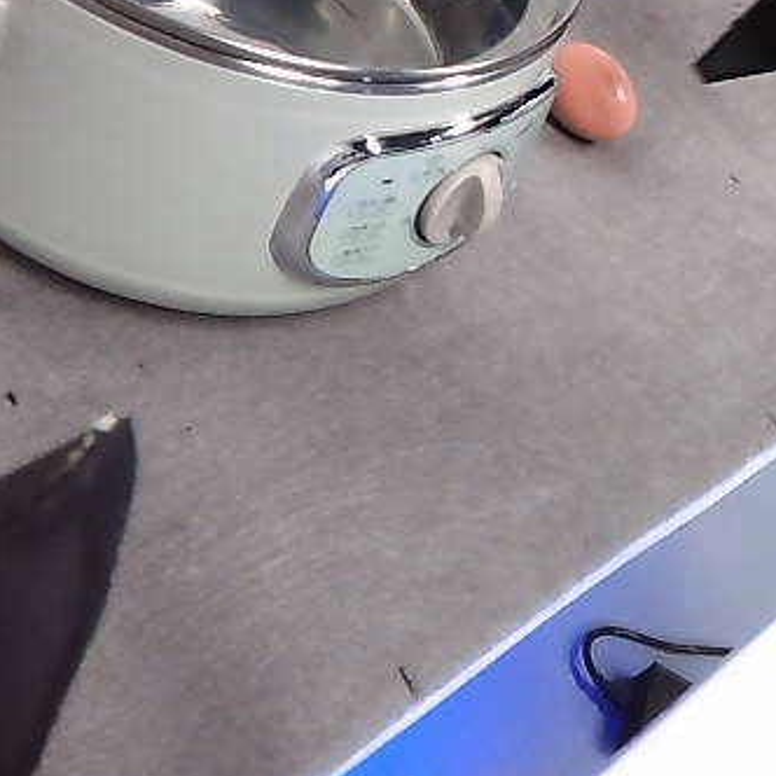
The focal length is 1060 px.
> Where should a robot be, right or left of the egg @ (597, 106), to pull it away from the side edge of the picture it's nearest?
left
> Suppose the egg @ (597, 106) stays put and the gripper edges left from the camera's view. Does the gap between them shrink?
no
